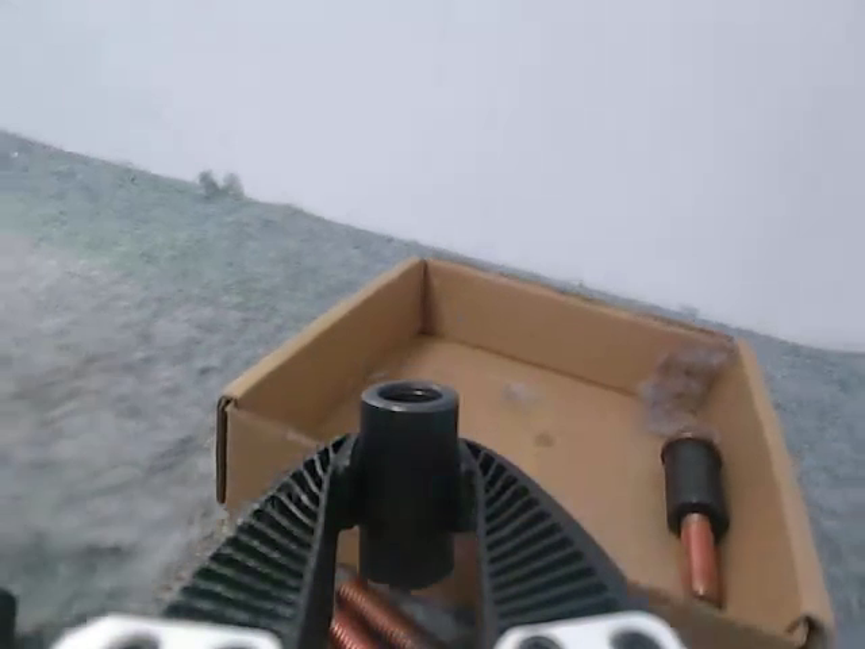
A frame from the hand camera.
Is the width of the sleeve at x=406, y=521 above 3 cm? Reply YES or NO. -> NO
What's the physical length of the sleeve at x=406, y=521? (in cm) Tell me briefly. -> Approximately 4.0 cm.
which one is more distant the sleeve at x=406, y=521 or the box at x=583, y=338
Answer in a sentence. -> I think the box.
